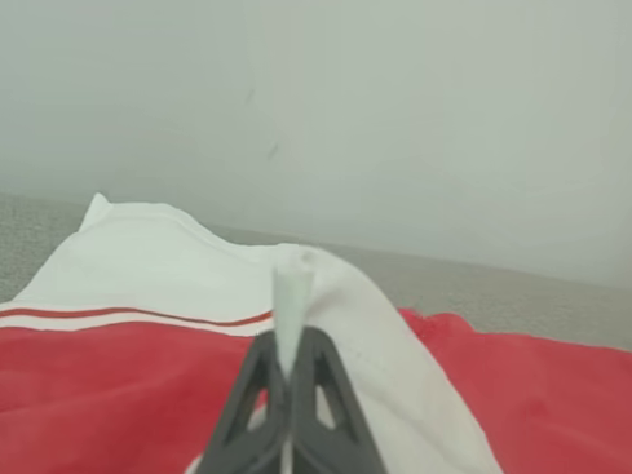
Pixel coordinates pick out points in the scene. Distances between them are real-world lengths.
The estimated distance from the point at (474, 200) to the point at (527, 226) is 7.6 cm.
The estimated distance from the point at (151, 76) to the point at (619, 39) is 37.6 cm.
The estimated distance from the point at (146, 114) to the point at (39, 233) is 20.1 cm.
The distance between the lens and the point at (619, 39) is 55.2 cm.
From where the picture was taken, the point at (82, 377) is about 20.1 cm away.
